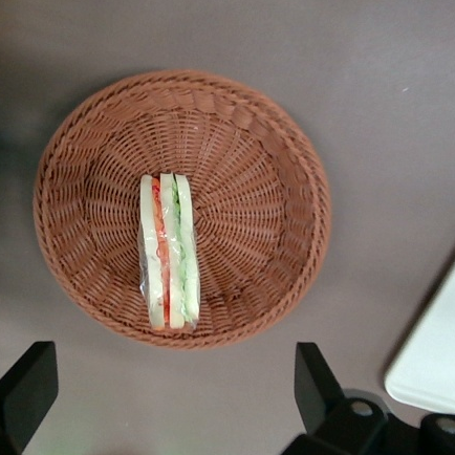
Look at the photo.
- Align with the sandwich located at (168, 256): left or right?
- Left for the sandwich located at (168, 256).
- Give the horizontal offset in the image from the fingertips to the basket located at (198, 125). Give it in millimeters.
- Approximately 3 mm right.
- Moving forward 150 mm along where it's aimed, does the hand stay short of the basket located at (198, 125)?
- Yes.
